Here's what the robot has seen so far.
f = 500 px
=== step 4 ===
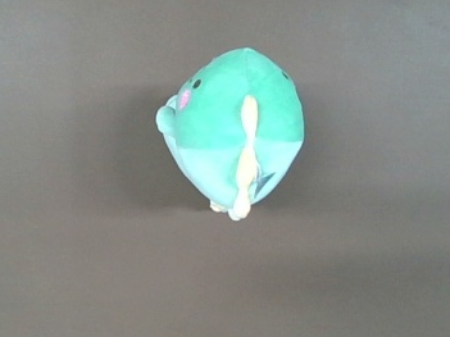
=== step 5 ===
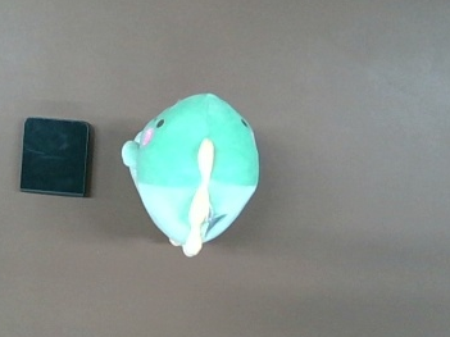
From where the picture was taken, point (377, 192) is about 59 cm away.
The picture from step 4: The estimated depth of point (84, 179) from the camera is 54 cm.
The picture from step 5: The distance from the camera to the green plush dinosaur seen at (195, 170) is 38 cm.
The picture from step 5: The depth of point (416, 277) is 61 cm.
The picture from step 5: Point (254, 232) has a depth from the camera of 58 cm.
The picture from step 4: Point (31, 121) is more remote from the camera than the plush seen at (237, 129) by 15 cm.
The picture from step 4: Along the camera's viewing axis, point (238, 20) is 53 cm out.
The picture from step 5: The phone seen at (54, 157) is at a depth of 53 cm.
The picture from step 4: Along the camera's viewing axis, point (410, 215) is 58 cm out.
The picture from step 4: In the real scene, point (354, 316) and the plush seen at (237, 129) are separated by 33 cm, point to point.
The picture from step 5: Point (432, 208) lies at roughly 60 cm from the camera.
